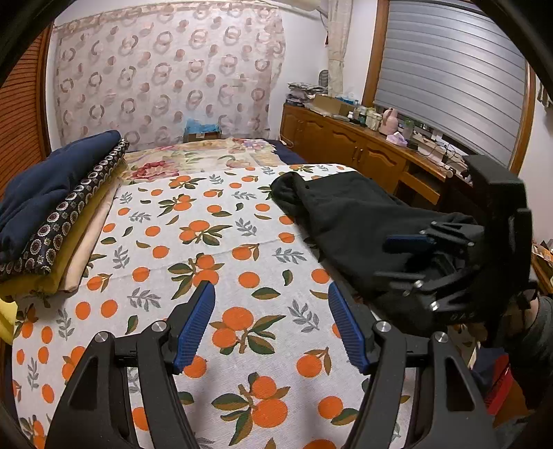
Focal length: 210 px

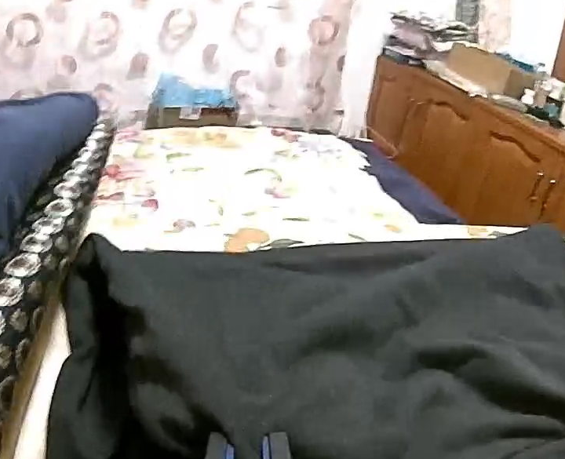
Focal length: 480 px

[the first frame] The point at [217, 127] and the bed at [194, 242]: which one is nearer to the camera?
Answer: bed at [194, 242]
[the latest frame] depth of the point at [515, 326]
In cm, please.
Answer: 27.8
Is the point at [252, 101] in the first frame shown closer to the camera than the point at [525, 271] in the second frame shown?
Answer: No.
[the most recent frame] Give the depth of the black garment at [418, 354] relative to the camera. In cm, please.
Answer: 23.5
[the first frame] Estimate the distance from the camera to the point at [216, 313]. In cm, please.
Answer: 17.1
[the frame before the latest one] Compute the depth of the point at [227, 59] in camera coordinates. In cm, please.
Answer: 138.8
